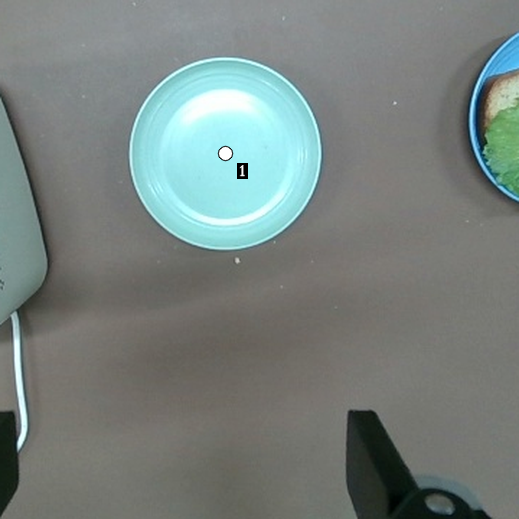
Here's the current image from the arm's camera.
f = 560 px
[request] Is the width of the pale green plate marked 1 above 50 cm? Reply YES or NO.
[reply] NO
